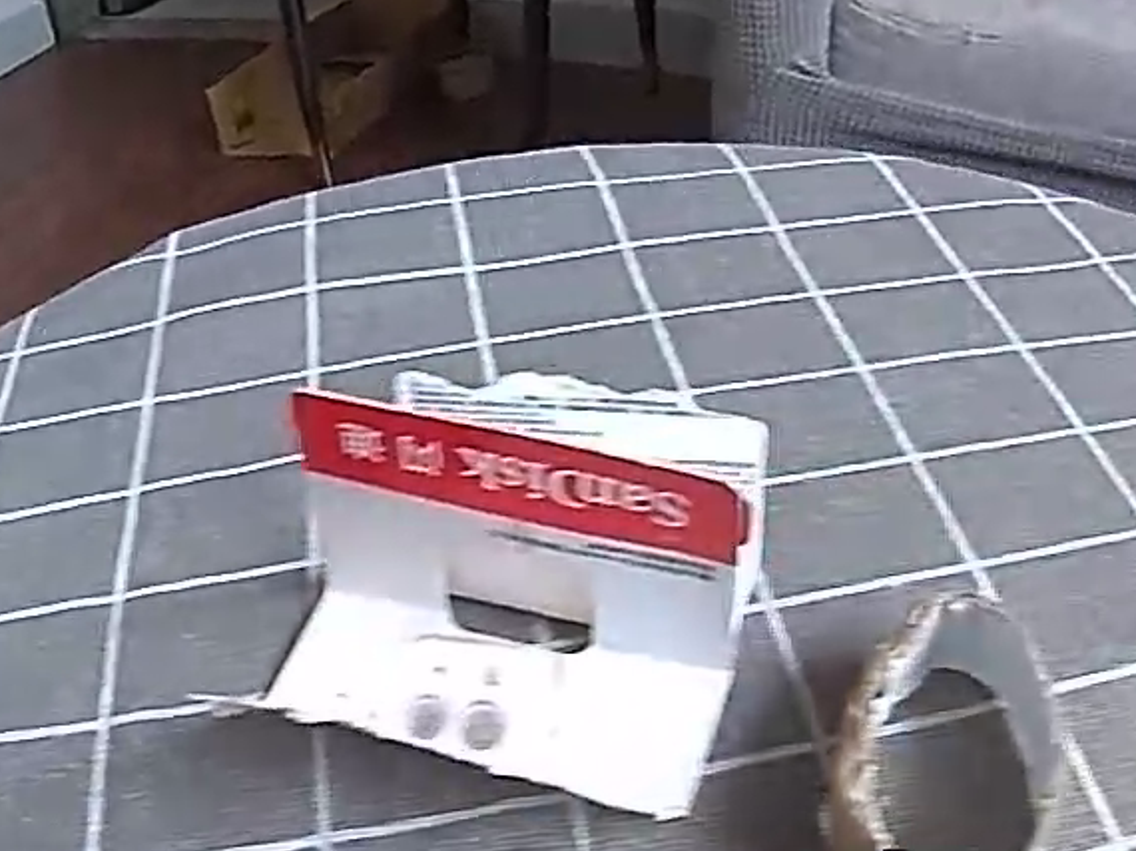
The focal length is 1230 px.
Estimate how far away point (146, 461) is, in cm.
25.8
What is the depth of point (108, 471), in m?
0.257
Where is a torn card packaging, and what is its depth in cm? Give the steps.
Location: (533, 596)
Opposite edges: (309, 540), (744, 623)
Span in the image = sqrt((744 - 309)**2 + (623 - 540)**2) = 443 px
Real span ~ 7.8 cm
Depth = focal length * real span / span in the image = 1230 * 7.8 / 443 = 21.7 cm
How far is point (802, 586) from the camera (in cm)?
22.3
